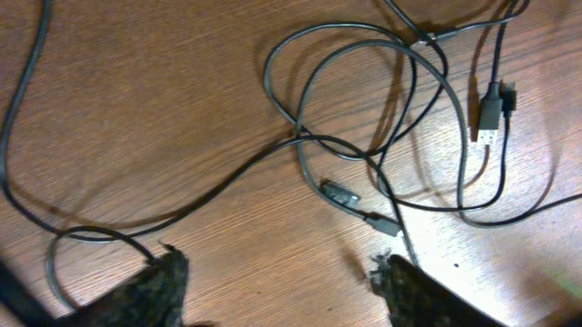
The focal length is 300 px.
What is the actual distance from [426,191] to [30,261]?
0.292 metres

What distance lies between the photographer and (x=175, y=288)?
84 millimetres

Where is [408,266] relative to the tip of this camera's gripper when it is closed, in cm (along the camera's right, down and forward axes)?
(3.5, -0.4, -1.1)

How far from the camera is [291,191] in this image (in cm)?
22.0

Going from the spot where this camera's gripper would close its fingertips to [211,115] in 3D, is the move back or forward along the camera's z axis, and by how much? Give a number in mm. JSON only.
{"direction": "forward", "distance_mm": 98}

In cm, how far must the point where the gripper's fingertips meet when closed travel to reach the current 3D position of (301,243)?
14.1

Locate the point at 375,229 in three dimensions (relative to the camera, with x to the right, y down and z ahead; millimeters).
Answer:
(69, 54, 245)

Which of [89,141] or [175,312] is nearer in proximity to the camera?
[175,312]

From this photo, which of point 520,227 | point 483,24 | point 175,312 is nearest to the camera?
point 175,312

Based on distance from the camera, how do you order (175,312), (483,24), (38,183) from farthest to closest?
(483,24)
(38,183)
(175,312)

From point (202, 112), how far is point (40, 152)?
9.9 centimetres

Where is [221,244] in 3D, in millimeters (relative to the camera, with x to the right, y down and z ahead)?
(-52, 60, 219)

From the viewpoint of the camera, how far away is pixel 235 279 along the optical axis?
22.9cm

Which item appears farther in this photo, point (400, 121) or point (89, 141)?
point (400, 121)

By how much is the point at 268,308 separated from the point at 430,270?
15.2cm

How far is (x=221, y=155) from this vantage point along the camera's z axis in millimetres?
202

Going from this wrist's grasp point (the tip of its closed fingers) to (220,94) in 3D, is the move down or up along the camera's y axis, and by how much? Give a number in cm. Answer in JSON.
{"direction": "up", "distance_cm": 7.8}

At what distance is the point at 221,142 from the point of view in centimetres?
19.9

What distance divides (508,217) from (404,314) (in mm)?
257

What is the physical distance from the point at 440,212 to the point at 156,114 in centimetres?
23.7

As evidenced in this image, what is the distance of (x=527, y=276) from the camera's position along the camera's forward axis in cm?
30.4

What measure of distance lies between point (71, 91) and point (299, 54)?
140 millimetres

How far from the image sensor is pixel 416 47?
21.2cm

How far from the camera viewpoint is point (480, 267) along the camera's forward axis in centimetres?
28.5

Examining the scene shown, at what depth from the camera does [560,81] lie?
247mm

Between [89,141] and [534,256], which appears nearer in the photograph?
[89,141]

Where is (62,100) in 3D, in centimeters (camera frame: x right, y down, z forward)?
(-13.6, -3.8, 17.2)
